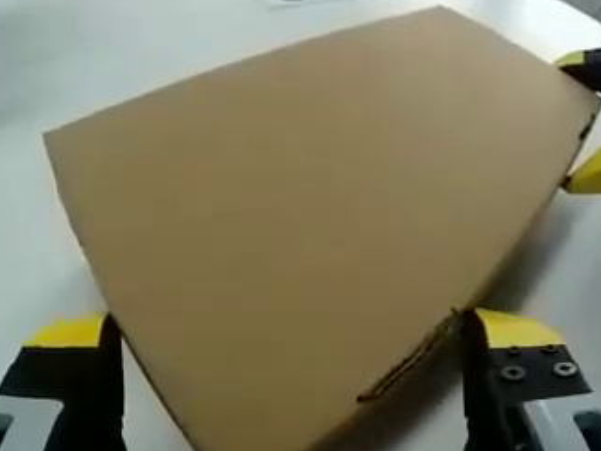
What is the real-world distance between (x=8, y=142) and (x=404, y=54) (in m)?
0.311

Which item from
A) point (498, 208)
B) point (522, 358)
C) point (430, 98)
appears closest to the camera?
point (522, 358)

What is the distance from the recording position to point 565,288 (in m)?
0.222

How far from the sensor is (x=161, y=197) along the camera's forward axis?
0.403 ft

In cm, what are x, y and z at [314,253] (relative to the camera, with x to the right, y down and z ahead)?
(0.4, 0.8, 11.6)

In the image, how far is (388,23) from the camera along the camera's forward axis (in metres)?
0.212

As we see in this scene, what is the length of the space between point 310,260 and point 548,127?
14.4 cm

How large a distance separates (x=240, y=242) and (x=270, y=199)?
0.019 meters

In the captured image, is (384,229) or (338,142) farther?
(338,142)

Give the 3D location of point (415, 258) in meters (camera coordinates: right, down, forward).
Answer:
(0.035, 0.011, 0.117)

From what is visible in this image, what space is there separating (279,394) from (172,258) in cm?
4.9

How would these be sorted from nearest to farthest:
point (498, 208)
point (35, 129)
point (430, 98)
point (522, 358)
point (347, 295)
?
point (522, 358) < point (347, 295) < point (498, 208) < point (430, 98) < point (35, 129)

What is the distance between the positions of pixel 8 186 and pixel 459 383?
0.320 m

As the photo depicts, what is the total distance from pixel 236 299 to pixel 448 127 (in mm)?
113

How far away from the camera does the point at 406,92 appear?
0.551ft

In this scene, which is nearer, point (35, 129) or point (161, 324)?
point (161, 324)

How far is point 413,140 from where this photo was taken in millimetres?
149

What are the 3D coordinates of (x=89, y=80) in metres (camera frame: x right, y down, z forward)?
(-0.203, -0.131, 0.316)

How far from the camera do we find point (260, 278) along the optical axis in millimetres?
109

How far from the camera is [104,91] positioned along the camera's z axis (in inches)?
12.06

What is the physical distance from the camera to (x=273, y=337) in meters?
0.099

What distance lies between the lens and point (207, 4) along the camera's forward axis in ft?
1.431

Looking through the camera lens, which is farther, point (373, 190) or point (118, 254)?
point (373, 190)
